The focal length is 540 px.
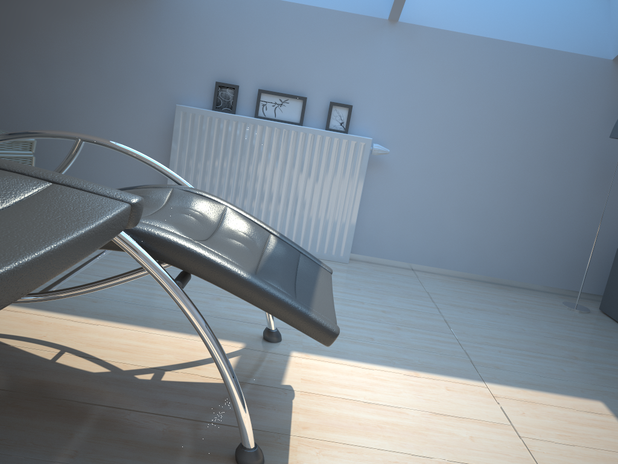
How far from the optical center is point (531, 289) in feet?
11.7

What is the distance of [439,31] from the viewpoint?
3225mm

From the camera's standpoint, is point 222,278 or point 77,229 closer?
point 77,229

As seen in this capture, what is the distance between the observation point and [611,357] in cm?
256

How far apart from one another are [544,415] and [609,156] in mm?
2164

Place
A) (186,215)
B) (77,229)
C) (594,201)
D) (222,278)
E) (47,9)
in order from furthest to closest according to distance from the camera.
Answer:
(594,201) → (47,9) → (186,215) → (222,278) → (77,229)

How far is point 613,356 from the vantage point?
2571mm

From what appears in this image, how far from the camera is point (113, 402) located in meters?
1.51

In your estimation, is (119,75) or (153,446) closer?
(153,446)

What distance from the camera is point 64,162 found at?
1953 mm

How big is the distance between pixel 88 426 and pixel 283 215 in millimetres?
2093

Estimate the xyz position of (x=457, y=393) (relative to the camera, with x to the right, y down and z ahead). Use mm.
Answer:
(534, 579, 1921)

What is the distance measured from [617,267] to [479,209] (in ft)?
2.85

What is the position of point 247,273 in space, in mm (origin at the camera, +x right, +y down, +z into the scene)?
(-155, 105, 1340)

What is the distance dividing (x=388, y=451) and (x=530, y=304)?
6.66ft

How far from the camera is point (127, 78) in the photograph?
3.30m

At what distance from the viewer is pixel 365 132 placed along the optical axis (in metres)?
3.36

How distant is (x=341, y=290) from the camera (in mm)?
2848

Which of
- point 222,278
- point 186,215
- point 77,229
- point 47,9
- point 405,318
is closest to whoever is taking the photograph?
point 77,229

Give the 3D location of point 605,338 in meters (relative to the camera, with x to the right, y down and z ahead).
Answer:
(1.57, 0.56, 2.83)

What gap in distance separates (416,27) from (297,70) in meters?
0.76

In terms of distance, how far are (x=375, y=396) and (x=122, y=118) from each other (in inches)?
95.8

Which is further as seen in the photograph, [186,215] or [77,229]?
[186,215]
